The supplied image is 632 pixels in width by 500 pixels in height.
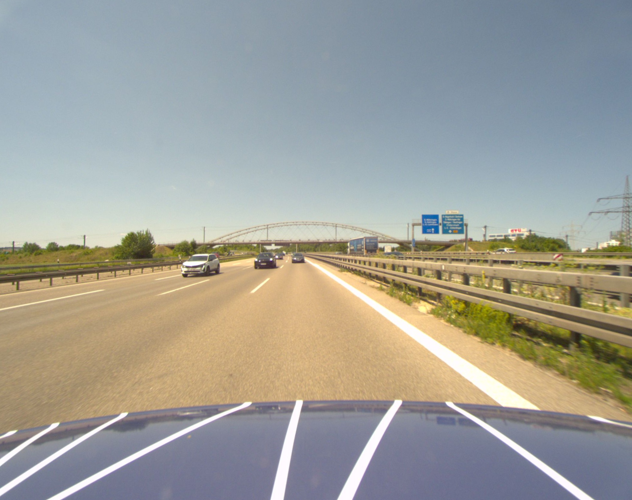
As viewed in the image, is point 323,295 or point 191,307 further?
point 323,295

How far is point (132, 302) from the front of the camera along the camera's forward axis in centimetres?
1034

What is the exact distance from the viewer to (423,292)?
8.17 meters

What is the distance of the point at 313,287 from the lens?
13.5 m

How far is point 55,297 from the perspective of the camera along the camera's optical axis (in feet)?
39.7

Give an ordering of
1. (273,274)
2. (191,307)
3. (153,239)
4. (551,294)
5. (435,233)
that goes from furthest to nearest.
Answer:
(435,233) → (153,239) → (273,274) → (191,307) → (551,294)

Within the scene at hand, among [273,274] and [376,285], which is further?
[273,274]

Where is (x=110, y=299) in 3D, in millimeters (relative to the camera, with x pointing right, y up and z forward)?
(-8165, -1967, 11053)

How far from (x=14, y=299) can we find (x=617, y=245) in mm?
56744

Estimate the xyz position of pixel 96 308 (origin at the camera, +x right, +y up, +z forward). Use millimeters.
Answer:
(-7312, -1948, 9242)

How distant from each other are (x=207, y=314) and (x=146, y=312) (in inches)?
82.1

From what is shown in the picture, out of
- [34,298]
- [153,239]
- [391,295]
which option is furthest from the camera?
[153,239]

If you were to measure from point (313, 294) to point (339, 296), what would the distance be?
46.6 inches

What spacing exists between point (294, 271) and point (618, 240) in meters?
41.8

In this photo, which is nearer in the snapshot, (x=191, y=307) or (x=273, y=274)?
(x=191, y=307)

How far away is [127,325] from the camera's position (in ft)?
22.3

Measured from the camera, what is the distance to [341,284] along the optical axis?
14541mm

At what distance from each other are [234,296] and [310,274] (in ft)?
33.7

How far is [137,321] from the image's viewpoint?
23.7 feet

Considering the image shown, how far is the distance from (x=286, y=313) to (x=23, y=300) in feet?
39.1

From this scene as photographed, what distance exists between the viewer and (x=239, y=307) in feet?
29.4

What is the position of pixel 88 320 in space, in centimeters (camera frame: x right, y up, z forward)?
(-619, -190, 754)

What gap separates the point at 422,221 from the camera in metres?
70.5
